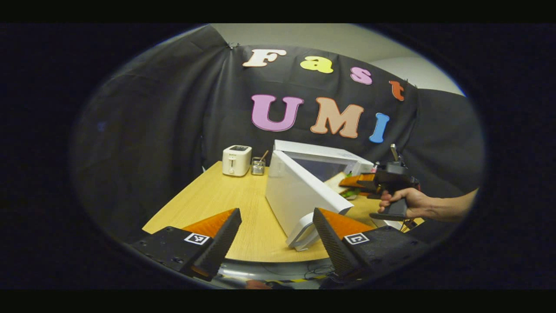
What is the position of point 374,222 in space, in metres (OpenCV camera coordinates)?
(0.370, 0.279, 0.384)

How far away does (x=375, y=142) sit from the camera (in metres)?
0.827

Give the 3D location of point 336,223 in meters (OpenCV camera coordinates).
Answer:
(0.054, 0.067, 0.106)

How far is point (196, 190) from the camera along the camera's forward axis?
46.7cm

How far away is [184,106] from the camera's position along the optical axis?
1.809 feet

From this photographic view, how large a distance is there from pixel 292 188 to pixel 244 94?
703mm

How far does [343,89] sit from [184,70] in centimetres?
93.7

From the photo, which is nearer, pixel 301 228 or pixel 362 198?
pixel 301 228

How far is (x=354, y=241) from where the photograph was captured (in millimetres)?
68

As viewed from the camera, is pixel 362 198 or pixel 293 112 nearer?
pixel 362 198

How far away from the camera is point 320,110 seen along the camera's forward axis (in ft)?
2.519

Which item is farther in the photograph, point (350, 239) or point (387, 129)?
point (387, 129)

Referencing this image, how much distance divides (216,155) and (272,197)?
578 mm

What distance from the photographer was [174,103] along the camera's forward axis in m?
0.475

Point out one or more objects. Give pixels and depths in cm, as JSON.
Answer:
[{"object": "toaster", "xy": [236, 160], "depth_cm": 65.5}, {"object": "door handle", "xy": [302, 230], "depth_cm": 21.1}]

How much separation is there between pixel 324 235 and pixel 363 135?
0.933m

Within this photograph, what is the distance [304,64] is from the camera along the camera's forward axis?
2.167 feet

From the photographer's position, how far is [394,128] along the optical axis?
2.479 feet
